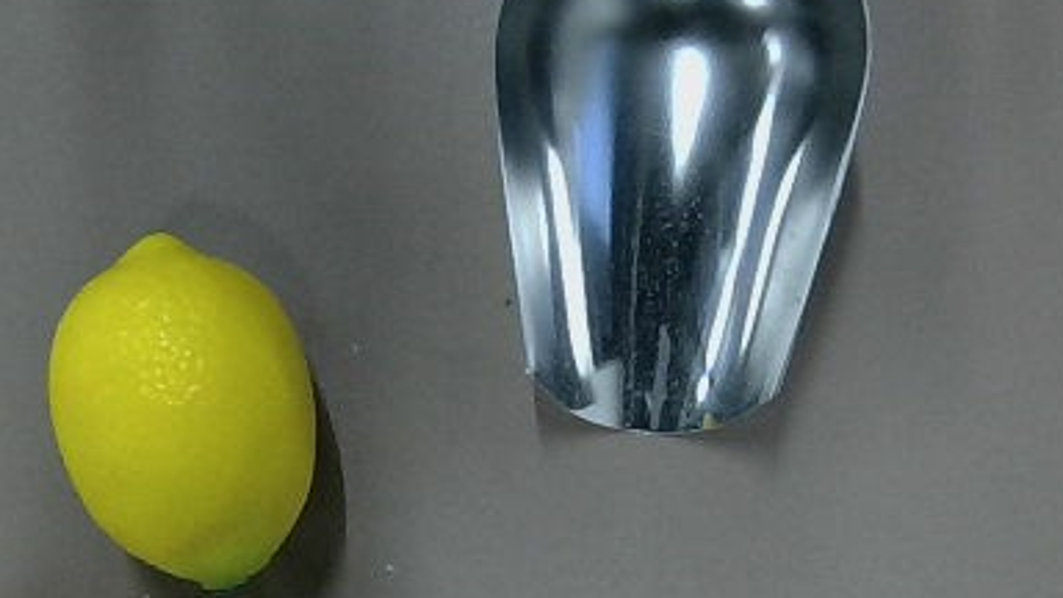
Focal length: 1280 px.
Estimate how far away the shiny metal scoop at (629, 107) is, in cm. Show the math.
Real size ~ 9.6 cm
Endpoints: (499, 107), (859, 107)
Size in the image = 859 - 499 = 360 px
Distance from the camera = focal length * real size / size in the image = 1280 * 9.6 / 360 = 34.1 cm
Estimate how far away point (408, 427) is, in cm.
37.5
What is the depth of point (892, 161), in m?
0.372
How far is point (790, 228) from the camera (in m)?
0.348
